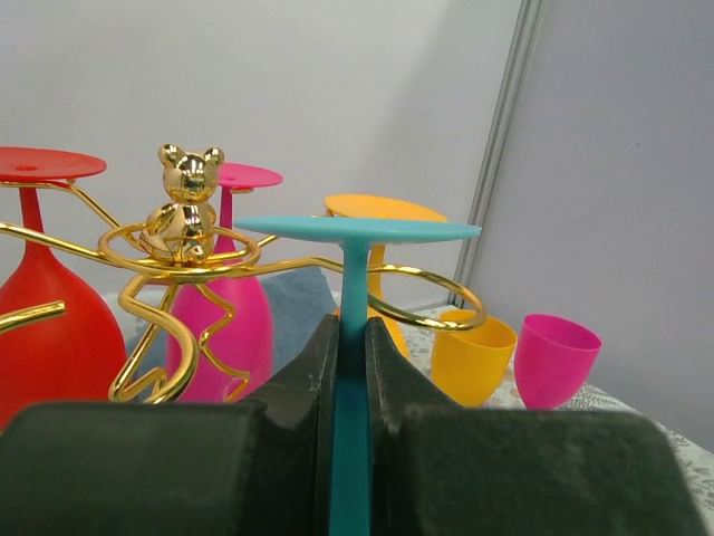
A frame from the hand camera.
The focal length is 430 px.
From the camera, how far is the surface at column 404, row 63 (centimeters)? Return JSON.
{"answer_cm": 68}

Answer this for the image: the surface at column 483, row 91 closer to the camera than the surface at column 501, row 362? Return JSON.
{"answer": false}

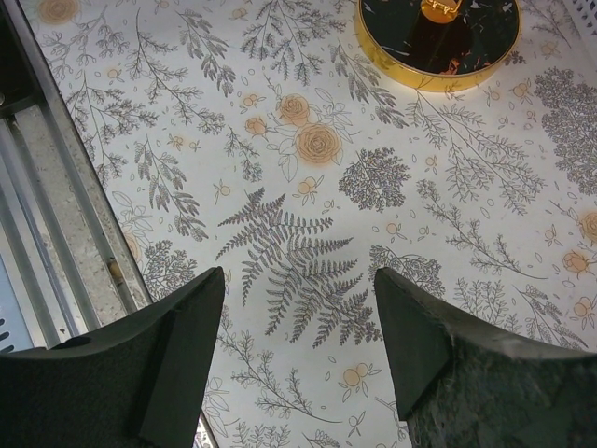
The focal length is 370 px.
From the camera, how far is the surface at column 305, row 153 (centimeters)? Return JSON.
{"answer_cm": 32}

Answer this for the image: the surface at column 390, row 377 closer to the camera than the surface at column 161, row 35? Return JSON.
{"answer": true}

